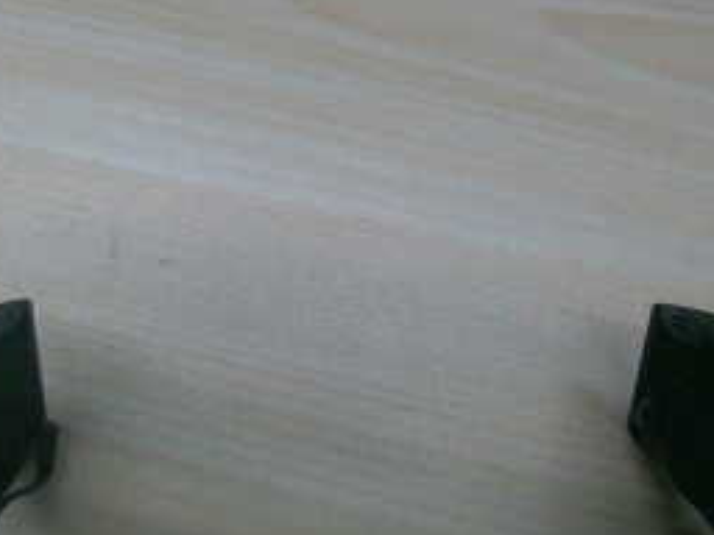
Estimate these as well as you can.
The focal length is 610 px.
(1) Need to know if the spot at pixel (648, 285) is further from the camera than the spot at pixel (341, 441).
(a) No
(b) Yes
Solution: (b) Yes
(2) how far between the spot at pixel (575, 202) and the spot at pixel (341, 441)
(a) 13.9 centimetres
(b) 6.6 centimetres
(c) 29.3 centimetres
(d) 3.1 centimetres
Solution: (b) 6.6 centimetres
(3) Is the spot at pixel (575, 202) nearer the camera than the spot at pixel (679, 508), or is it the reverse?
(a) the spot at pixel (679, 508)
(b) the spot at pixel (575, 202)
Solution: (a) the spot at pixel (679, 508)
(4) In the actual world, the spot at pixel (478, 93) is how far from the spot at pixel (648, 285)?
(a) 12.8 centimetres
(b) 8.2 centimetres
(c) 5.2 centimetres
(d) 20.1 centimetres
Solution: (c) 5.2 centimetres
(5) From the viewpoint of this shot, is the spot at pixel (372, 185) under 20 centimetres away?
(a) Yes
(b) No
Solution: (a) Yes
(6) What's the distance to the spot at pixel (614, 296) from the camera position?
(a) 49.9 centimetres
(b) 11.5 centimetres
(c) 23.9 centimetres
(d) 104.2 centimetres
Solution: (b) 11.5 centimetres
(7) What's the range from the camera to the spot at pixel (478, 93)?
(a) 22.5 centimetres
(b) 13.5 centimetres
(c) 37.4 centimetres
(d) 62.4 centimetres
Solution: (b) 13.5 centimetres
